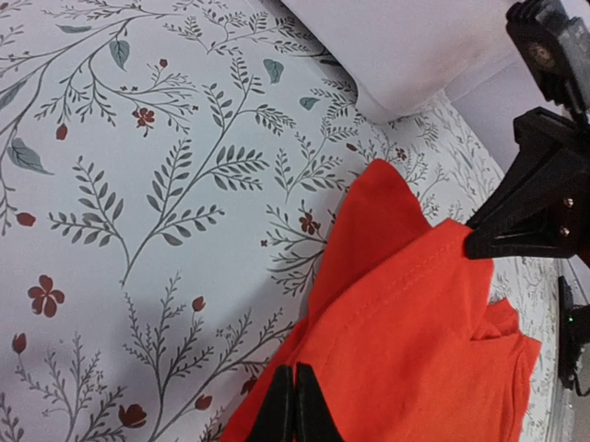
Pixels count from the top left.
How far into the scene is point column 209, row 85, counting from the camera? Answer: Approx. 7.5 inches
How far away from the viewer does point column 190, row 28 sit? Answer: Approx. 8.1 inches
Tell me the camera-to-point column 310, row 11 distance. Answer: Approx. 9.5 inches
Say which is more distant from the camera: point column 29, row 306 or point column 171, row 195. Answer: Point column 171, row 195
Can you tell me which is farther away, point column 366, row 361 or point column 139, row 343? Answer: Point column 366, row 361
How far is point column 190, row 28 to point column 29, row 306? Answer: Approx. 8.5 inches
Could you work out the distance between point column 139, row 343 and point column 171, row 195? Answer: Approx. 2.8 inches
